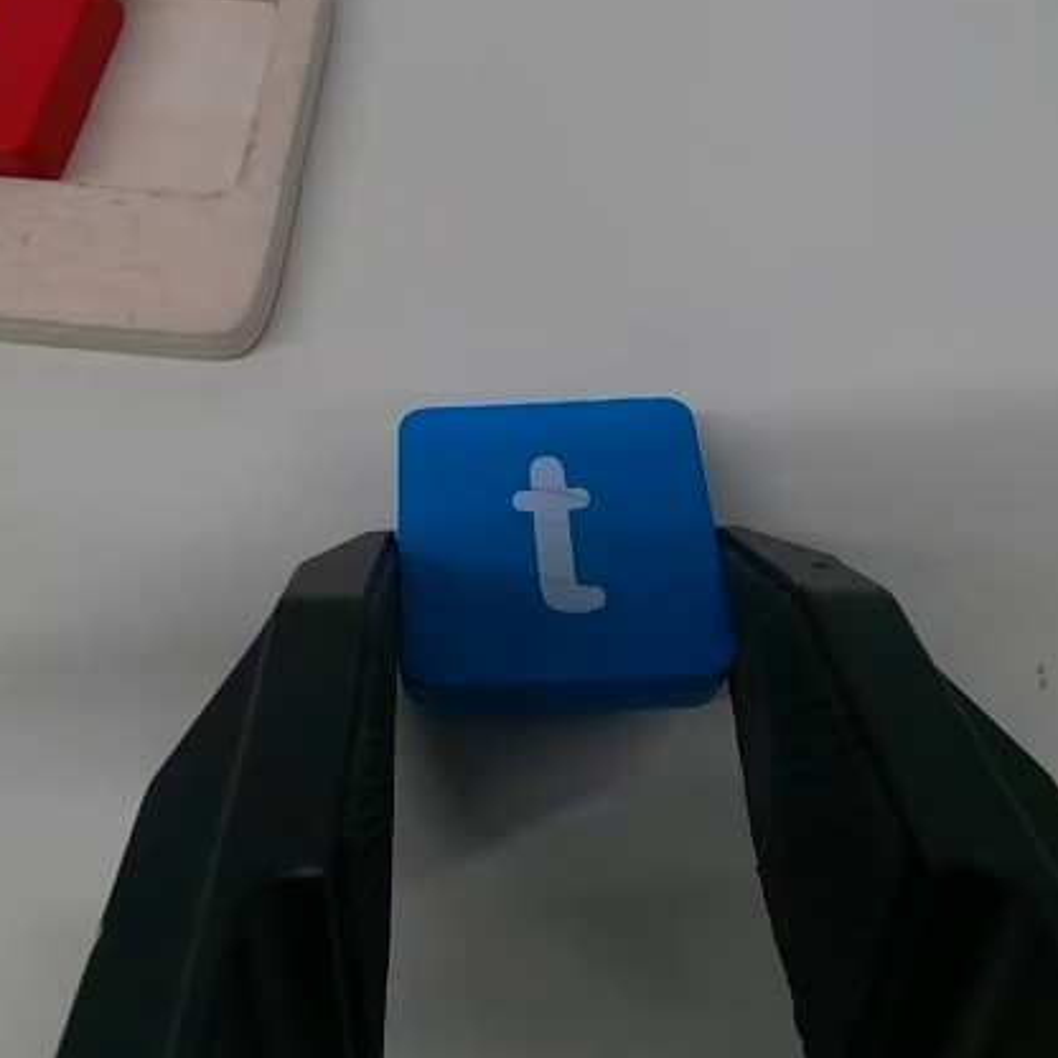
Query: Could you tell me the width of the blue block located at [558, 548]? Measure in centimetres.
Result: 3 cm
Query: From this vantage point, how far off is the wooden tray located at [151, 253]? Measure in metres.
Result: 0.13 m
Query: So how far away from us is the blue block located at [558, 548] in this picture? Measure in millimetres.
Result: 97 mm
